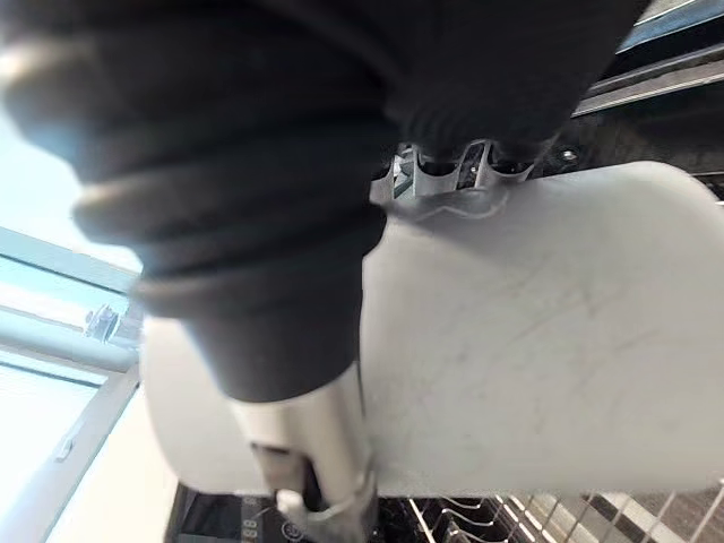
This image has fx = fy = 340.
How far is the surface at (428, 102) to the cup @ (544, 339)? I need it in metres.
0.057

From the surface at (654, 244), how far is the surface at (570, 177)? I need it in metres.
0.028

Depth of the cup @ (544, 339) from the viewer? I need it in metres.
0.078

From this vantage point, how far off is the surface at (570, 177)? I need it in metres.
0.096

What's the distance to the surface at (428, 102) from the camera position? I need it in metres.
0.061

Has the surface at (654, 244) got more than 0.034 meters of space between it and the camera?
yes

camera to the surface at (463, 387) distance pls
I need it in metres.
0.080

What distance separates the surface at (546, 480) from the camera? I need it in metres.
0.086

